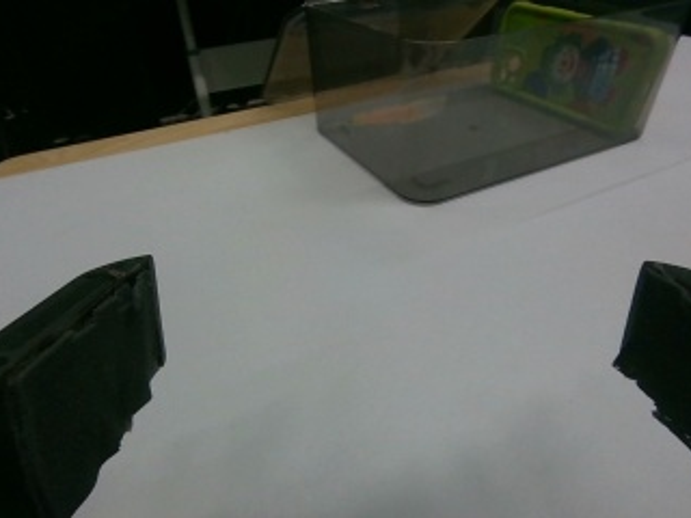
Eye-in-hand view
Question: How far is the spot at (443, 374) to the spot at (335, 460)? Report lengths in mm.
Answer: approximately 58 millimetres

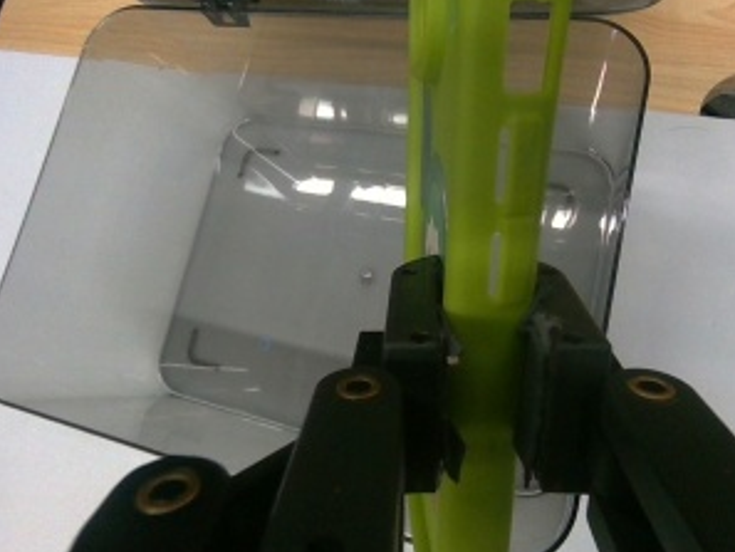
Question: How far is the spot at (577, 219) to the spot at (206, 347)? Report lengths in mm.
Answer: approximately 209 millimetres

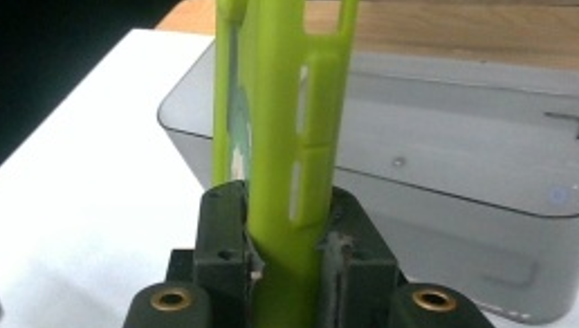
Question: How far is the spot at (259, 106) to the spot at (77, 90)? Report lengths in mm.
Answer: approximately 515 millimetres

